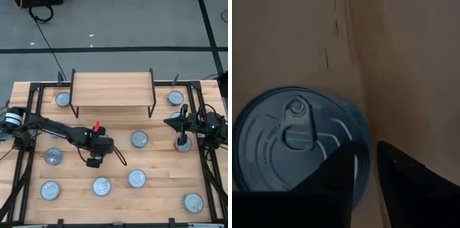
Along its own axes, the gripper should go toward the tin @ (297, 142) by four centimetres to the left and zero centimetres up.
